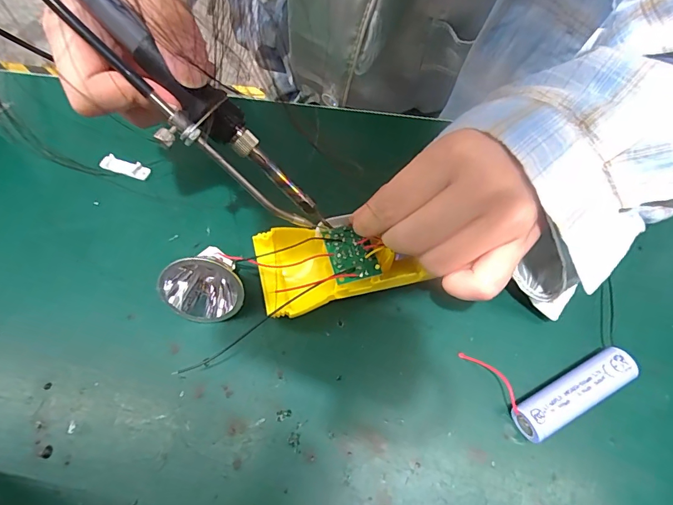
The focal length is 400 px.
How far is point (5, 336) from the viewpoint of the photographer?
22.6 cm

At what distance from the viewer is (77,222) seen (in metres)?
0.26

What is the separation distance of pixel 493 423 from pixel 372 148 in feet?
0.73

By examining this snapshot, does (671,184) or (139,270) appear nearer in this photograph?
(671,184)

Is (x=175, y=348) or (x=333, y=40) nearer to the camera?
(x=175, y=348)

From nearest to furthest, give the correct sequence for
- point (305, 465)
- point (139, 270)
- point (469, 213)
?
1. point (469, 213)
2. point (305, 465)
3. point (139, 270)

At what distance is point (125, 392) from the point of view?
0.693 feet

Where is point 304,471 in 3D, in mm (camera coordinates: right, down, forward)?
(-15, 106, 194)

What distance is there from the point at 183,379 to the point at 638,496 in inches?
9.11

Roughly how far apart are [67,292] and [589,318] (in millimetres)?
308

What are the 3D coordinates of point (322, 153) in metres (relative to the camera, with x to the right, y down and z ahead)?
(-0.011, -0.081, 0.329)

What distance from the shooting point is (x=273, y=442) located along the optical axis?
20.0 centimetres

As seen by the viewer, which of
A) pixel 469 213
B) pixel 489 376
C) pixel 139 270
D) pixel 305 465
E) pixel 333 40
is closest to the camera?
pixel 469 213

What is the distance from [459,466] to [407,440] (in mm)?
27

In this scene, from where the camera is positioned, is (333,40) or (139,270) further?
(333,40)

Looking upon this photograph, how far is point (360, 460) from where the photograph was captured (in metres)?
0.20

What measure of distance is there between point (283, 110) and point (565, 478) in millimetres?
291

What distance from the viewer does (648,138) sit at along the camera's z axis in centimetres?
19.3

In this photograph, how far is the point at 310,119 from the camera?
0.32 m

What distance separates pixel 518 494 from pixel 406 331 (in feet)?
0.30

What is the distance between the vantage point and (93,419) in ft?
0.67

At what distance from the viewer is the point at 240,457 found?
0.647 ft

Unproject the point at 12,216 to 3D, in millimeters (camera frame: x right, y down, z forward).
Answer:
(-216, -24, 267)
